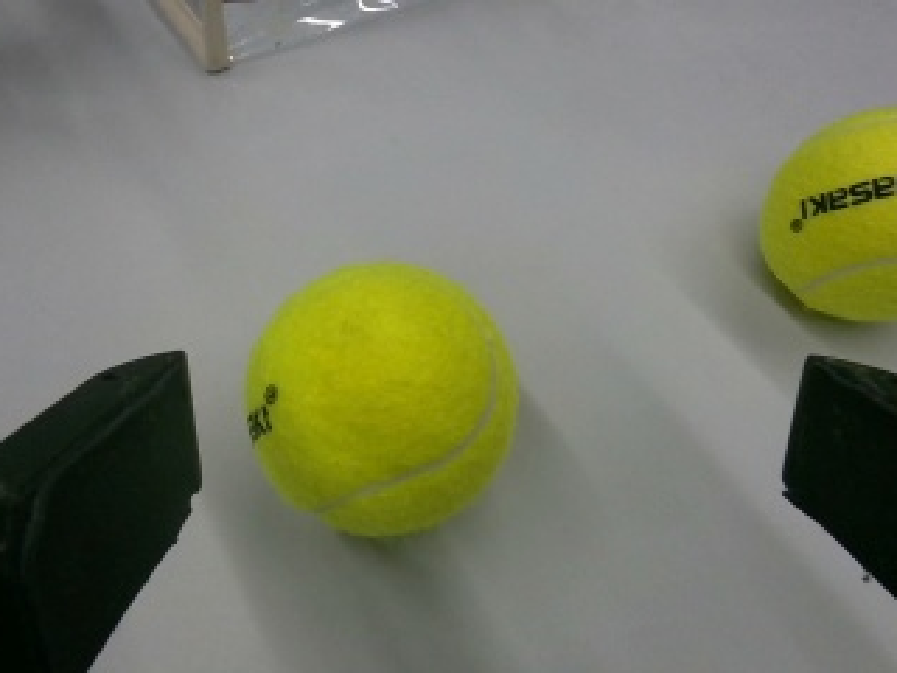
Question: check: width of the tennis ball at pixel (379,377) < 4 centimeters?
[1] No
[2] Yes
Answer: [1] No

